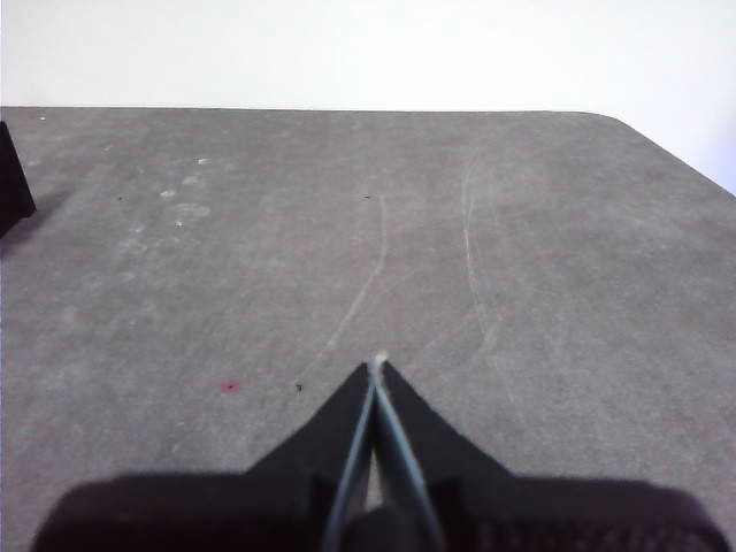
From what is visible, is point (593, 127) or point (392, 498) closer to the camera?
point (392, 498)

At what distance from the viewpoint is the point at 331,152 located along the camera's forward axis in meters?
0.60

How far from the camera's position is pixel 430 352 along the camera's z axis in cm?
31.9

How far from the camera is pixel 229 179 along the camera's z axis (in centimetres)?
51.9

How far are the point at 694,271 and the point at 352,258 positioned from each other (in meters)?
0.27

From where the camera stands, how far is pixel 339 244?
42.3 centimetres

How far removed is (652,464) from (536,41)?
1.900ft

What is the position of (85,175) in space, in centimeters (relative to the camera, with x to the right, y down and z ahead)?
(-28.7, -9.8, 51.3)

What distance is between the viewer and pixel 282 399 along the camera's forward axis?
0.932 feet

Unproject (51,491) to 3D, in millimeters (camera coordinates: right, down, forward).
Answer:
(-146, 98, 233)

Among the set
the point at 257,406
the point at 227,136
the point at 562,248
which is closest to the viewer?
the point at 257,406

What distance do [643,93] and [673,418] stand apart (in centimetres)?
58.2

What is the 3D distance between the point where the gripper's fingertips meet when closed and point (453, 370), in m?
0.18

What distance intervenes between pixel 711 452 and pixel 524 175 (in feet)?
1.15

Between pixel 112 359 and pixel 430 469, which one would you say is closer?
pixel 430 469

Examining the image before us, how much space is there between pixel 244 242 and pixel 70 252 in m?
0.13

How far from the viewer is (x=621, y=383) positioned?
0.30 metres

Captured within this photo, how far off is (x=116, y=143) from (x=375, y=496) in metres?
0.53

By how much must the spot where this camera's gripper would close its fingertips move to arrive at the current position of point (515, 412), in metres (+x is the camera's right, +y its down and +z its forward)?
(0.075, 0.049, 0.148)

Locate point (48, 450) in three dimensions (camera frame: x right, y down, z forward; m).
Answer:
(-0.159, 0.085, 0.251)

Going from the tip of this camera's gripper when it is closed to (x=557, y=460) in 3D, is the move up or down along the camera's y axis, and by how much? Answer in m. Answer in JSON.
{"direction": "down", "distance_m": 0.066}

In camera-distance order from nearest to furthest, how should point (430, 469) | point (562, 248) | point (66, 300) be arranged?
1. point (430, 469)
2. point (66, 300)
3. point (562, 248)

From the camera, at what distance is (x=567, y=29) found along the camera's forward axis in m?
0.67

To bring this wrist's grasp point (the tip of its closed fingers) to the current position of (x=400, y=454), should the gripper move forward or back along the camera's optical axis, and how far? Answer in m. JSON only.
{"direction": "back", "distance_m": 0.044}

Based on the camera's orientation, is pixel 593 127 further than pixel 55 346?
Yes

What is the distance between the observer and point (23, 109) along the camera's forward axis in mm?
683

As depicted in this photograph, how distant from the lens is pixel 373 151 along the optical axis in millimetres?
603
